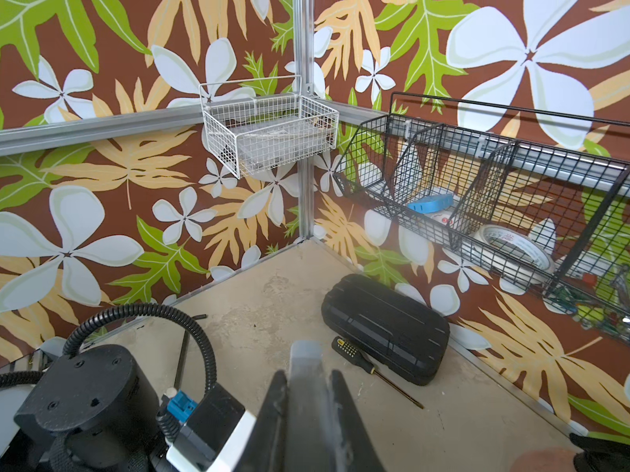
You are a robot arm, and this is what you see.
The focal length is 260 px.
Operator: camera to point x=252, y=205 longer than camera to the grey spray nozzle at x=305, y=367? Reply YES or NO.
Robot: YES
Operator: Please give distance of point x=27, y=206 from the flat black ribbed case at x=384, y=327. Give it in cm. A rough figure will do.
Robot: 69 centimetres
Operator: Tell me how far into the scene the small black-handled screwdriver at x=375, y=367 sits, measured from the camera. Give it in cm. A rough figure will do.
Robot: 54 centimetres
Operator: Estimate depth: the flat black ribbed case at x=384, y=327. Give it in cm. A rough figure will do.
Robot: 53 centimetres
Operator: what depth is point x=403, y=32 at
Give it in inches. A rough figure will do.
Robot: 19 inches
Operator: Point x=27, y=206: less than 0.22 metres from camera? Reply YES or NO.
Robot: NO
